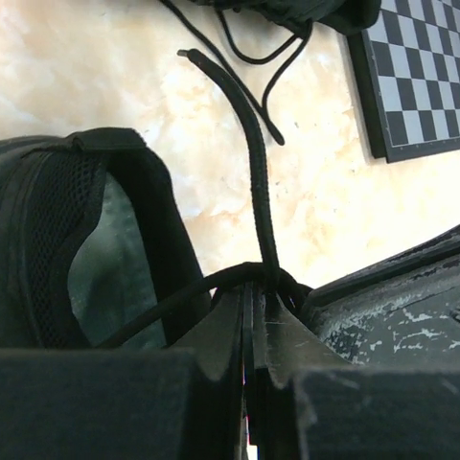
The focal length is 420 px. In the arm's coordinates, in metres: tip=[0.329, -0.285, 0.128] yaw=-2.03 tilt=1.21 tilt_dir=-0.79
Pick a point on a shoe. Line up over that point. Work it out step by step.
Shoe: pixel (54, 249)
Spot straight below the gripper: (251, 283)
Gap right in the image: about -0.064 m
Gap up in the image: about 0.007 m
Image right, in the arm's axes = (cos(yaw), sin(yaw)) = (cos(-2.03), sin(-2.03)) = (-0.443, -0.896)
Image up, in the arm's axes = (-sin(yaw), cos(yaw)) = (0.896, -0.443)
Move = gap right * image right + gap up * image up = -0.064 * (-0.443, -0.896) + 0.007 * (0.896, -0.443) = (0.035, 0.054) m
New position = tip + move = (0.329, -0.285) + (0.035, 0.054) = (0.364, -0.231) m
Distance to move = sqrt(0.035^2 + 0.054^2) = 0.064 m
Already lined up (within 0.02 m)? 0.064 >= 0.02, so no
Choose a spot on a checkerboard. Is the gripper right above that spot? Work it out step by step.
Checkerboard: pixel (425, 85)
Spot straight below the gripper: (251, 283)
Gap right in the image: about 0.339 m
Gap up in the image: about 0.255 m
Image right, in the arm's axes = (cos(yaw), sin(yaw)) = (cos(-2.03), sin(-2.03)) = (-0.443, -0.896)
Image up, in the arm's axes = (-sin(yaw), cos(yaw)) = (0.896, -0.443)
Move = gap right * image right + gap up * image up = 0.339 * (-0.443, -0.896) + 0.255 * (0.896, -0.443) = (0.078, -0.417) m
New position = tip + move = (0.329, -0.285) + (0.078, -0.417) = (0.407, -0.702) m
Distance to move = sqrt(0.078^2 + (-0.417)^2) = 0.424 m
Lined up (within 0.02 m)? 0.424 >= 0.02, so no
